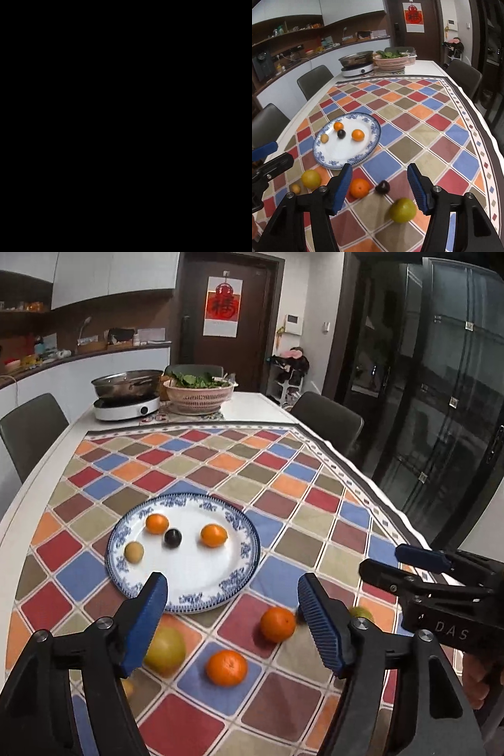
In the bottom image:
What's the as-the-crow-flies distance from the yellow-green fruit located at [168, 649] to the checked cloth located at [196, 469]?
[A] 197 mm
[B] 382 mm
[C] 102 mm
[D] 740 mm
B
nearer the camera? the blue-patterned plate located at [249, 559] or the yellow-green fruit located at [168, 649]
[A] the blue-patterned plate
[B] the yellow-green fruit
B
What distance is there between the pale yellowish fruit located at [133, 552] and the blue-patterned plate located at [249, 559]?
[A] 155 mm
[B] 87 mm
[C] 49 mm
A
